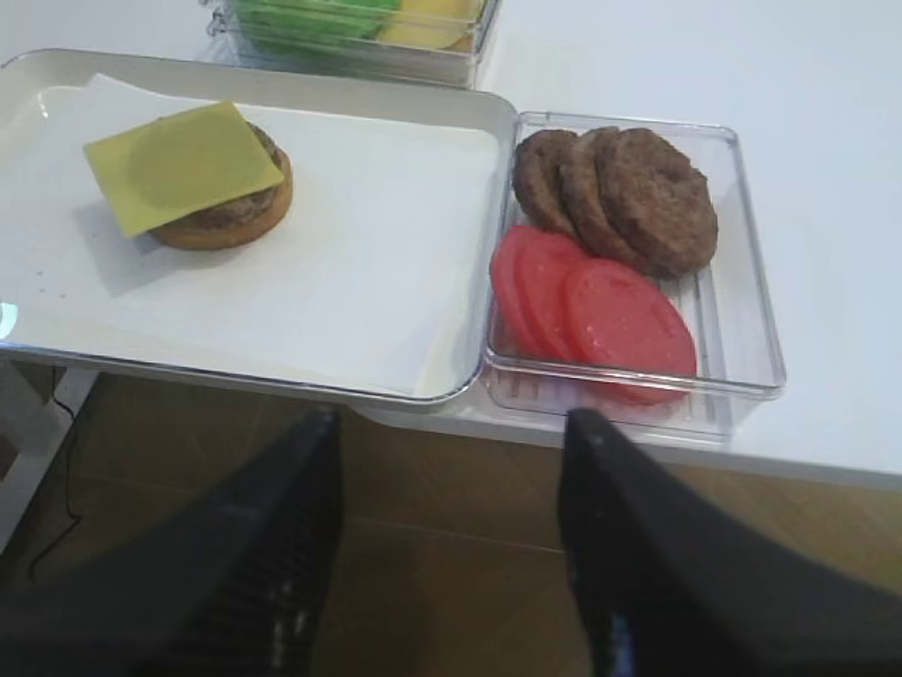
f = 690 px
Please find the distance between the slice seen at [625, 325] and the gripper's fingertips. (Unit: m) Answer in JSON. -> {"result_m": 0.242}
